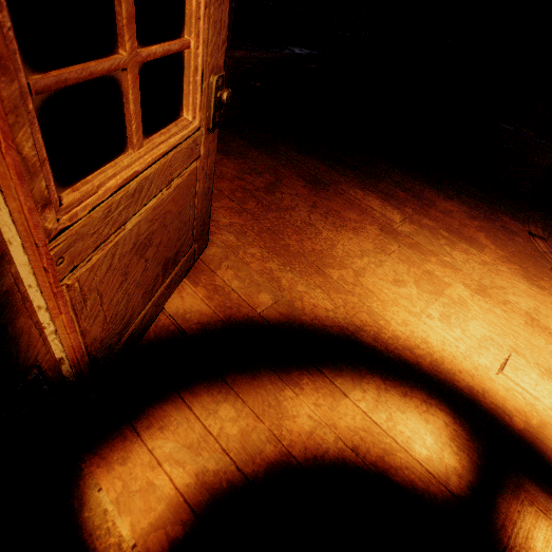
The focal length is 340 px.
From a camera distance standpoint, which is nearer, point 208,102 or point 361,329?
point 208,102

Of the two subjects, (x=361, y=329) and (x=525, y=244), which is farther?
(x=525, y=244)

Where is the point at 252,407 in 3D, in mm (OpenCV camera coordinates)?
(-122, 704, 1768)

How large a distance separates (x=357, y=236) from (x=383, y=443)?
192cm

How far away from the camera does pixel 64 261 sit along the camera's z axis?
3.55 feet

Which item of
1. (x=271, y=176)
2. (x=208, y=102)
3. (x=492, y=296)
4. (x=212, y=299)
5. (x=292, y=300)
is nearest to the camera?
(x=208, y=102)

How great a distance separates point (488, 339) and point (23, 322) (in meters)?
2.86

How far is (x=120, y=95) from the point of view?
118cm

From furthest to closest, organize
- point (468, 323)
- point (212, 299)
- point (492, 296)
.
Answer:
point (492, 296) > point (468, 323) > point (212, 299)

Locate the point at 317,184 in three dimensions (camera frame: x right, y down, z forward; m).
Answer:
(0.46, -1.02, 3.81)

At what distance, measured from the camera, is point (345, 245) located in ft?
10.0

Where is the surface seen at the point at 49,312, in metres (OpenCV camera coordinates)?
(-0.71, 0.12, 1.06)

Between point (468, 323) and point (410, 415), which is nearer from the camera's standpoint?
point (410, 415)

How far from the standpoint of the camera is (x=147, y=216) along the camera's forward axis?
1.53 metres

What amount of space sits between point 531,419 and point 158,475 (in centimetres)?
224

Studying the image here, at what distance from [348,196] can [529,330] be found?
2.11 metres

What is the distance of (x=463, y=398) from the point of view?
210cm

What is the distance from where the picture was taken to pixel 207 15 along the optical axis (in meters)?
1.50

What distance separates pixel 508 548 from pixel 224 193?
3.11 metres

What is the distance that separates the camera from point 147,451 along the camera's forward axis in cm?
152

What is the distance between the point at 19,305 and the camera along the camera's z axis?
955mm

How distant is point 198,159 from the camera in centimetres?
193

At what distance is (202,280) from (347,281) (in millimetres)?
1140
